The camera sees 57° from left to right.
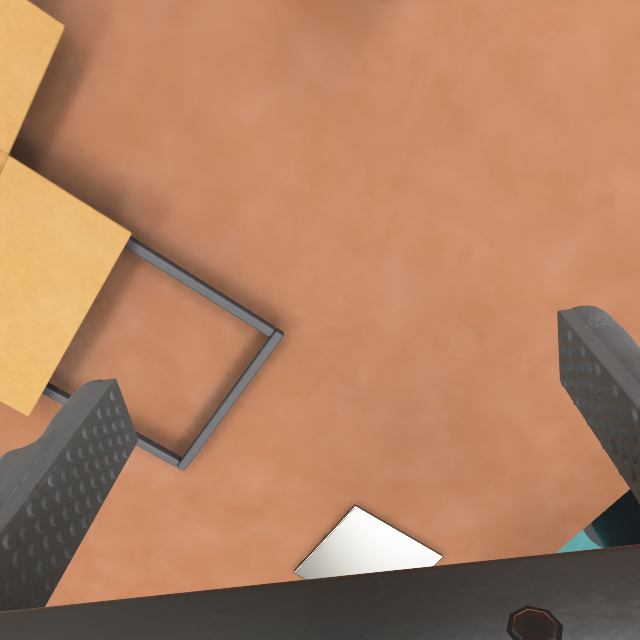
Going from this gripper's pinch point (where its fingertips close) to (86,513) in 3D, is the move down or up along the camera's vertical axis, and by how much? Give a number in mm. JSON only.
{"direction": "down", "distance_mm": 28}

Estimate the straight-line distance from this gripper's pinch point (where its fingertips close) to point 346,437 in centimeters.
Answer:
35.6

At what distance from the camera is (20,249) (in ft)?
1.337

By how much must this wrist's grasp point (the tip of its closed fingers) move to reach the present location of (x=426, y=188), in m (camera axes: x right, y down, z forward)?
(0.070, -0.106, 0.259)

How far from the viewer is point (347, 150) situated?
403mm

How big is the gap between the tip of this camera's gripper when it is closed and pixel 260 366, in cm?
30.7

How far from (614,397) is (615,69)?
0.343 metres

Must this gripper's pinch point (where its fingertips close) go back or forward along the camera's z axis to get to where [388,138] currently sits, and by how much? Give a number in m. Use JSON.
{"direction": "forward", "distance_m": 0.247}

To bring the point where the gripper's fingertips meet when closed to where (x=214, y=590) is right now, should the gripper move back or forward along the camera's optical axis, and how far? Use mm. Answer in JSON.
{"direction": "back", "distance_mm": 87}

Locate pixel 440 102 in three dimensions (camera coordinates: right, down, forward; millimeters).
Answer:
(79, -142, 388)

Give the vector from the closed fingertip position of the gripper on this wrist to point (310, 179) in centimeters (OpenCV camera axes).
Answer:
(-1.0, -11.3, 26.0)

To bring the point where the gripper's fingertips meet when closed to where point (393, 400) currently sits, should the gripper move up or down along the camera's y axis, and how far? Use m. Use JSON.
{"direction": "down", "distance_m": 0.050}

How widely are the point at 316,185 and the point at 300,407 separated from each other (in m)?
0.182

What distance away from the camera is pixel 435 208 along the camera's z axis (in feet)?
1.365

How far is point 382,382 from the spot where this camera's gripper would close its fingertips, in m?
0.328

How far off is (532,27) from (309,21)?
0.454ft

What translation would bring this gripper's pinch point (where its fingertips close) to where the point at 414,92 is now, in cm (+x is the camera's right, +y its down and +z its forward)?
(5.8, -16.3, 23.4)

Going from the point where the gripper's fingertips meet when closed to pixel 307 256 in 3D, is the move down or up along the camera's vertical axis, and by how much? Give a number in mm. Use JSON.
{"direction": "up", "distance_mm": 62}

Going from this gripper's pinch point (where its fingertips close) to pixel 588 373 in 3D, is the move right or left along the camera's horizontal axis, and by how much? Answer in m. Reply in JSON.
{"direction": "right", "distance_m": 0.052}

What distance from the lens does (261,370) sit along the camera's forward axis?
475mm
